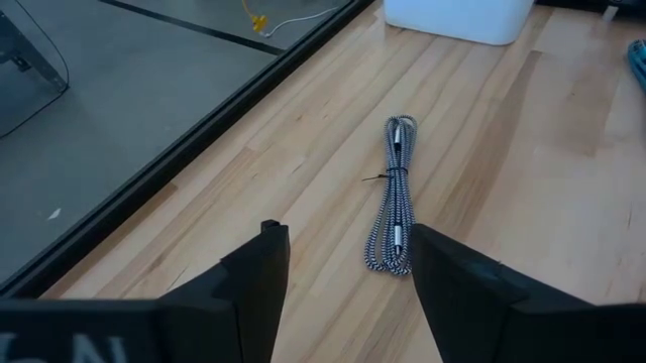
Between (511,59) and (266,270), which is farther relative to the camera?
(511,59)

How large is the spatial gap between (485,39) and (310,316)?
0.387 metres

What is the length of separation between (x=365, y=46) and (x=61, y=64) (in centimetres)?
273.4

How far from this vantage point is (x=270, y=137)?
35.8cm

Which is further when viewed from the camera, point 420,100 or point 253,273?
point 420,100

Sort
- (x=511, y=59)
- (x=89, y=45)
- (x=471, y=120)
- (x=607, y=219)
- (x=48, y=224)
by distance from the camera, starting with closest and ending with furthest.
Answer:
(x=607, y=219) < (x=471, y=120) < (x=511, y=59) < (x=48, y=224) < (x=89, y=45)

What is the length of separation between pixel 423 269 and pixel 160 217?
0.282 meters

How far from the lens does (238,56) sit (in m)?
2.038

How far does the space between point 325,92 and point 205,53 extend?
2027 millimetres

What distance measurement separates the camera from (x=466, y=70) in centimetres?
38.5

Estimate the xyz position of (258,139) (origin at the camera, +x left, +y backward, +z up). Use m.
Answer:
(0.073, -0.358, 0.049)

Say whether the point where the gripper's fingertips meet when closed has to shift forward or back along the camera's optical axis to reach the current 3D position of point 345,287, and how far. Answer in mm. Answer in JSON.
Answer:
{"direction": "forward", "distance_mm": 136}

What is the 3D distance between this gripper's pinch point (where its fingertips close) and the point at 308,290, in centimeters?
15.3

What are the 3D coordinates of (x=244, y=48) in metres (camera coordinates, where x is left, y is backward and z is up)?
(0.518, -2.090, 0.873)

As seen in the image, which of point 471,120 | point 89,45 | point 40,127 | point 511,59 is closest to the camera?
point 471,120

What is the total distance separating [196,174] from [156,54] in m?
2.267

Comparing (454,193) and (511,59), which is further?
(511,59)

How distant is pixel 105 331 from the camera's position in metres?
0.034

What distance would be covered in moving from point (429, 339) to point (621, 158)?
0.238 m

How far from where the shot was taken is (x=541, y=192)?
0.274m

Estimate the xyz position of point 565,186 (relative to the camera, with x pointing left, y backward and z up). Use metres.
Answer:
(-0.204, -0.275, -0.001)

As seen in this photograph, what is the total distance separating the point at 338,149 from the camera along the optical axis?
333 mm

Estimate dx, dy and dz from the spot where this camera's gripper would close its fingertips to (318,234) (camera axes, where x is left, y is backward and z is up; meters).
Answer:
(0.016, -0.167, -0.023)

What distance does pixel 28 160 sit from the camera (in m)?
1.681

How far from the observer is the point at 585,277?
228 mm

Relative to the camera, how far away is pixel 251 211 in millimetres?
300

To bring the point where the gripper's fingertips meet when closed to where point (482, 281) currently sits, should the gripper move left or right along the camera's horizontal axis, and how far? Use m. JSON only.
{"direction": "right", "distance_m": 0.023}
